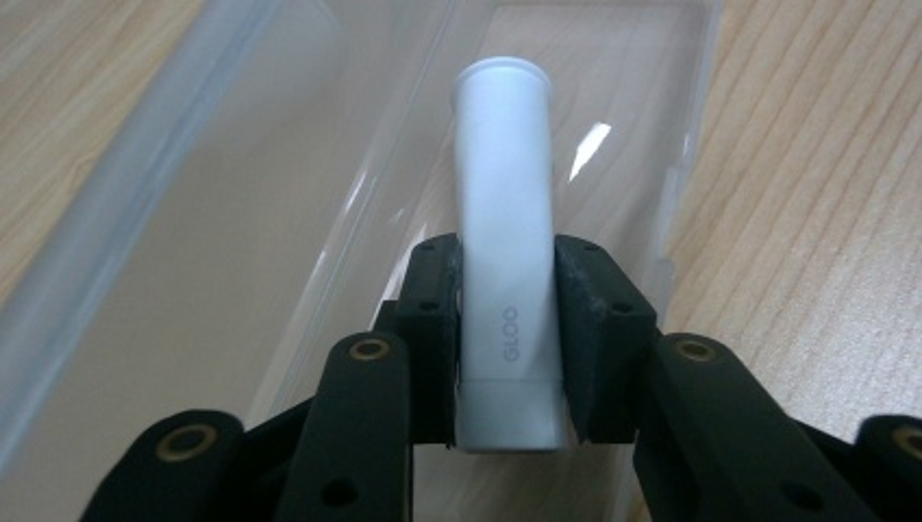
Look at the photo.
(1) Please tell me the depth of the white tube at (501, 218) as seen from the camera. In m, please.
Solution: Roughly 0.094 m from the viewpoint.
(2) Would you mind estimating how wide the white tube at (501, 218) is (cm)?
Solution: My estimate is 1.8 cm.
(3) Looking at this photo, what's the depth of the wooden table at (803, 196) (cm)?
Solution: The camera is 11.1 cm from the wooden table at (803, 196).
